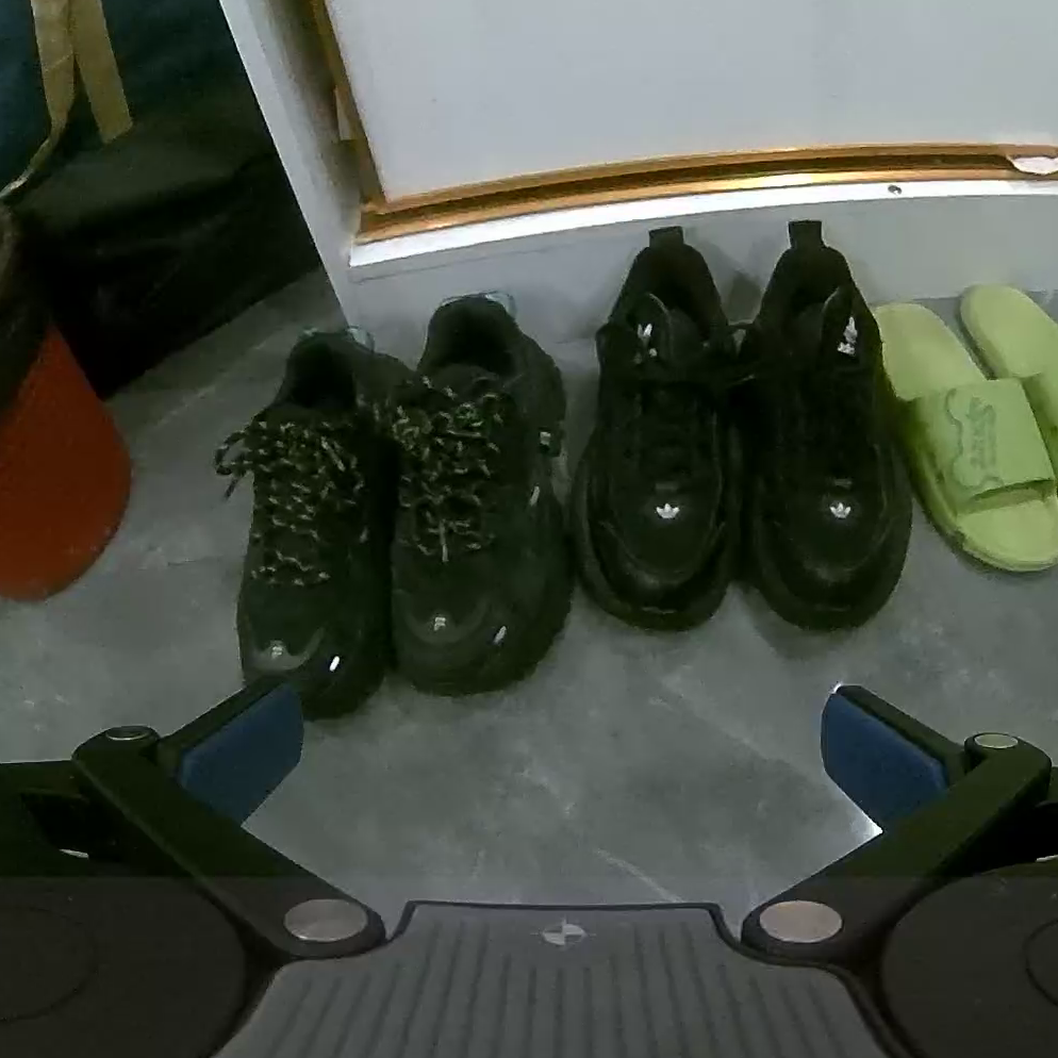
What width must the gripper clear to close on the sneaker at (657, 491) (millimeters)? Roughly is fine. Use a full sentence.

The true width of the sneaker at (657, 491) is 84 millimeters.

